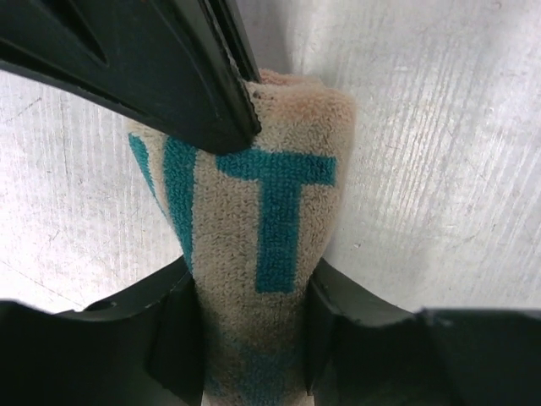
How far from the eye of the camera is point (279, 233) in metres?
0.091

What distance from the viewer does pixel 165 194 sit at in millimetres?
93

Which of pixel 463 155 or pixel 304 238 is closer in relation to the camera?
pixel 304 238

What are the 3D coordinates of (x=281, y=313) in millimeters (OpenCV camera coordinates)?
(4, 31, 98)

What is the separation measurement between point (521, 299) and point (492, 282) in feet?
0.050

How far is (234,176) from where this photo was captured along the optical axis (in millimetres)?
88

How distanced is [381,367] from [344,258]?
0.358 feet

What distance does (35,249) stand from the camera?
0.179 m

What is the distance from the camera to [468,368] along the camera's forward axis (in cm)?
3.0

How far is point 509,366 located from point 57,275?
8.21 inches

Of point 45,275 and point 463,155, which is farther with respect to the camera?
point 45,275

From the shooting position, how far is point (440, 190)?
133 millimetres

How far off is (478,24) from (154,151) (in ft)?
0.378

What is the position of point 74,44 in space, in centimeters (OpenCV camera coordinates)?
(-3.9, -3.3, 6.6)

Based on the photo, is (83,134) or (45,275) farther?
(45,275)

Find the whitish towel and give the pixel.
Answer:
[279,254]

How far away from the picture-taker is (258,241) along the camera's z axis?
9.2cm

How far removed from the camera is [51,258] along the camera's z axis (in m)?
0.179
